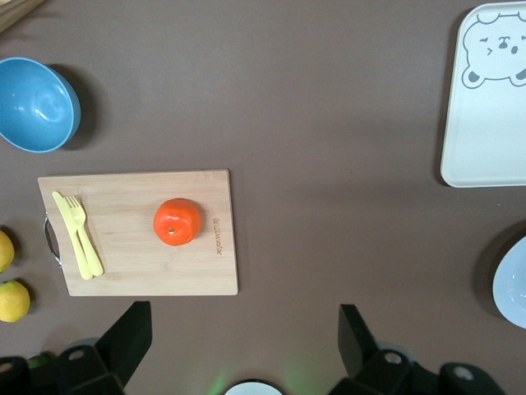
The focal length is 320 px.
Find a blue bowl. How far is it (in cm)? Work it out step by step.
Location: (39, 102)
Edge pixels: (40, 63), (40, 152)
Size in pixels = 152 - 63 = 89 px
Real size ~ 13.0 cm
Depth = focal length * real size / size in pixels = 320 * 13.0 / 89 = 46.7 cm
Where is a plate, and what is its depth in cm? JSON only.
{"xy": [510, 275], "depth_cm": 56.4}
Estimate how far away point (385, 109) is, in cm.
50.0
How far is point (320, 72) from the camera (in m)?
0.487
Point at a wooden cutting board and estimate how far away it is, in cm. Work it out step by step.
Location: (143, 267)
Edge pixels: (57, 238), (233, 232)
Size in pixels = sqrt((233 - 57)**2 + (238 - 232)**2) = 176 px
Real size ~ 32.3 cm
Depth = focal length * real size / size in pixels = 320 * 32.3 / 176 = 58.7 cm
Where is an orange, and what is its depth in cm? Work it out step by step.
Location: (177, 217)
Edge pixels: (153, 222), (200, 222)
Size in pixels = 200 - 153 = 47 px
Real size ~ 7.4 cm
Depth = focal length * real size / size in pixels = 320 * 7.4 / 47 = 50.4 cm
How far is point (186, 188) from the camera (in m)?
0.538
